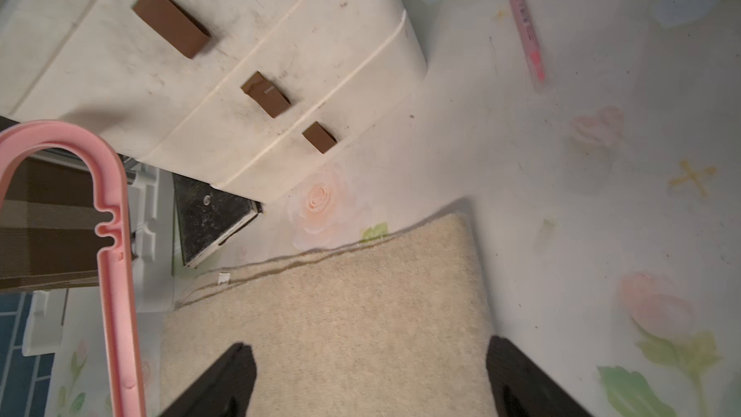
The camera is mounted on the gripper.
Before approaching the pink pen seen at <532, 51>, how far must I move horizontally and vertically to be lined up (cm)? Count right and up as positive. (16.7, 8.2)
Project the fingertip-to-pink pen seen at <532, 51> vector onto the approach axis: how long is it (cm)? 24.5
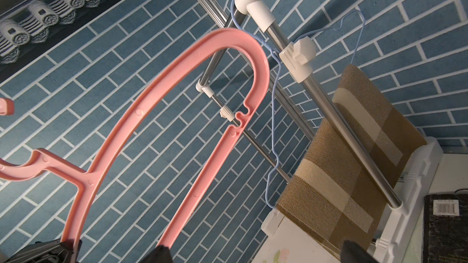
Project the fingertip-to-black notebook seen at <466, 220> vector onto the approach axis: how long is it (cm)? 17.1
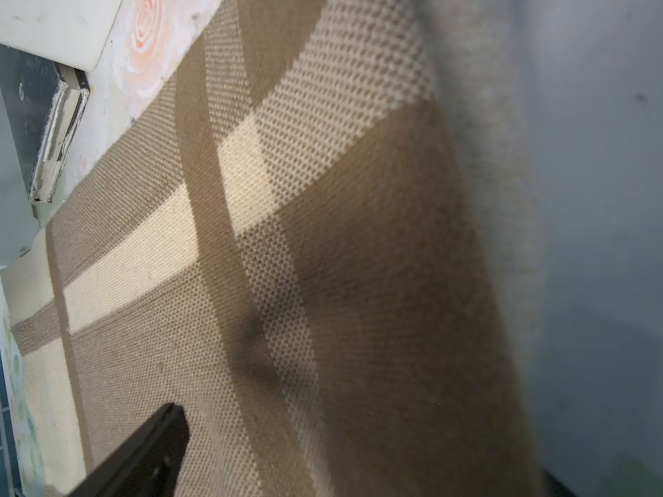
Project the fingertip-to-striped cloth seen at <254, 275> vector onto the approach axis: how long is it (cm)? 2.5
